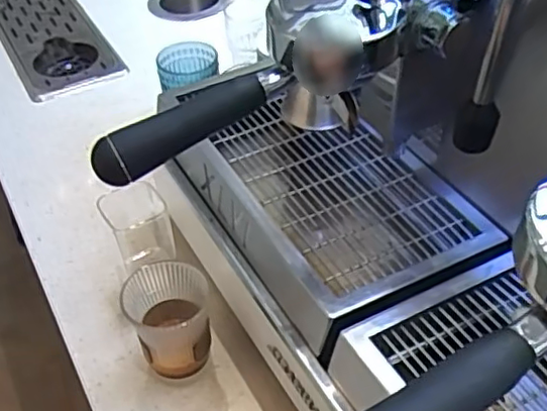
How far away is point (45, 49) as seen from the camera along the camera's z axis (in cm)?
111.7

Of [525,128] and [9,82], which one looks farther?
[9,82]

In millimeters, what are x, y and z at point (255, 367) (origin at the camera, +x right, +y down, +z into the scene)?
(-18, 166, 633)

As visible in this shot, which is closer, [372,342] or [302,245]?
[372,342]

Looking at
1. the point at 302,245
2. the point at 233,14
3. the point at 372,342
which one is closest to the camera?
the point at 372,342

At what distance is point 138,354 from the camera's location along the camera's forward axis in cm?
63.4

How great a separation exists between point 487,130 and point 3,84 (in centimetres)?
85.2

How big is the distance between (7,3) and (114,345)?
84.0 centimetres

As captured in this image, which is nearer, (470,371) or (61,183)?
(470,371)

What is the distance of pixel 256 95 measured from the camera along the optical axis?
448 millimetres

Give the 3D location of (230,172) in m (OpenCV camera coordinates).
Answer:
(-0.041, -0.030, 0.594)

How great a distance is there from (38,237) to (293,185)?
36.5 cm

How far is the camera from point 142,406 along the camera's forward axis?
59.1cm

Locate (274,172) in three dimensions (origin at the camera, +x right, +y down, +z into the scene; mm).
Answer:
(0, -30, 593)

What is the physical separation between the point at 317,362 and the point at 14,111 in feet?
2.297

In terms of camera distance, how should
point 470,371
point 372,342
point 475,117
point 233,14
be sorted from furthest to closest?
point 233,14, point 372,342, point 475,117, point 470,371

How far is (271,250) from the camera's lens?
1.758ft

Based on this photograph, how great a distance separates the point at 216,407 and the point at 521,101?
0.392m

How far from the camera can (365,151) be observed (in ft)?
2.006

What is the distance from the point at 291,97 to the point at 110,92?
0.457m

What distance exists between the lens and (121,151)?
16.79 inches

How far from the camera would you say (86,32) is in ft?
3.700

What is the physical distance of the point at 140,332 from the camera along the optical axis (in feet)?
1.779
